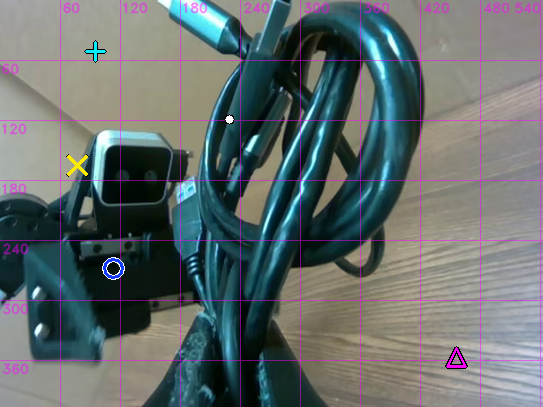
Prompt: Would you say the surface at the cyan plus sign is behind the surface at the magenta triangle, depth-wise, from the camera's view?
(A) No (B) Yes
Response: B

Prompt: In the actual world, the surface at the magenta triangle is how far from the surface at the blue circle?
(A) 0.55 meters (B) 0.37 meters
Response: B

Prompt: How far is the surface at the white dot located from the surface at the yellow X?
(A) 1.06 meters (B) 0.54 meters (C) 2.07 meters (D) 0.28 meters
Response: A

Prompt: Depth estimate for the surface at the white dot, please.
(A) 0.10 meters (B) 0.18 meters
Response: A

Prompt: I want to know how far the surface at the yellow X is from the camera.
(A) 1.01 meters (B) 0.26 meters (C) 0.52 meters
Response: A

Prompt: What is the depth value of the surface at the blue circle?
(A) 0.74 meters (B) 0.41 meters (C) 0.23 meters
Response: C

